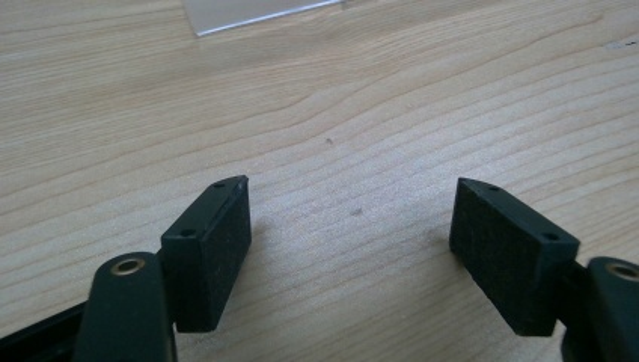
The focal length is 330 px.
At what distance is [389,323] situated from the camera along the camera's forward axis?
0.098 m

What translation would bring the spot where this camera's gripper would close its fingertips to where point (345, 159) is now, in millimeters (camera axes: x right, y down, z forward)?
(0, -16, 12)

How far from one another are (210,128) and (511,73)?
0.135 metres

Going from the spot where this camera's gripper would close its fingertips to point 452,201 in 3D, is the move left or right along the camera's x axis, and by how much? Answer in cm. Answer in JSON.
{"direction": "right", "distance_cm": 3.8}

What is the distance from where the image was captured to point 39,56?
0.152 m

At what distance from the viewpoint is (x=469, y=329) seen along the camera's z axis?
9.7cm

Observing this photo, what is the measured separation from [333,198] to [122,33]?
0.442 feet

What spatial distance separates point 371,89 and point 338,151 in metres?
0.035

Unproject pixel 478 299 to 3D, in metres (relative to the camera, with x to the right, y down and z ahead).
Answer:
(0.050, 0.037, 0.102)

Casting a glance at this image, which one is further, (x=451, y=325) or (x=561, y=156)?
(x=561, y=156)

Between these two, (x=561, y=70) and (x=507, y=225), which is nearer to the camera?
(x=507, y=225)

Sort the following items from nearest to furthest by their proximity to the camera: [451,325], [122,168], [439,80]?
[451,325] < [122,168] < [439,80]

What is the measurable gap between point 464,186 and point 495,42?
0.106 meters

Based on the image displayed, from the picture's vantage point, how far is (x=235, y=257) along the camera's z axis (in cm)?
8.1

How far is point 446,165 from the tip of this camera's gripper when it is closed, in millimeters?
43

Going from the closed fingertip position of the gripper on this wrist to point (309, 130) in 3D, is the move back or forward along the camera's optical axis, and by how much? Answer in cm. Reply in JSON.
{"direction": "forward", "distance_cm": 1.8}

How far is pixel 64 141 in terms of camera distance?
0.425ft

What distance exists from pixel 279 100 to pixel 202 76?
1.49 inches

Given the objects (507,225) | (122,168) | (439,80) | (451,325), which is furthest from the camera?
(439,80)

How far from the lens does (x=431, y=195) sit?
0.388 ft

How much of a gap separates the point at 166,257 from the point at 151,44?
0.432 feet

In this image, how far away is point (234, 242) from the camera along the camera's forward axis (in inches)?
3.18

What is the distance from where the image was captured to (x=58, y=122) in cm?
13.4

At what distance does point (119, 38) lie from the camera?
0.517 ft

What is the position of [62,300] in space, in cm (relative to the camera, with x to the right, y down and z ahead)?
(-8.0, 3.7, 10.1)

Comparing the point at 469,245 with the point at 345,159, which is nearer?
the point at 469,245

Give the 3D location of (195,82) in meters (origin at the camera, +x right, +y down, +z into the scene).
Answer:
(-0.055, -0.044, 0.144)
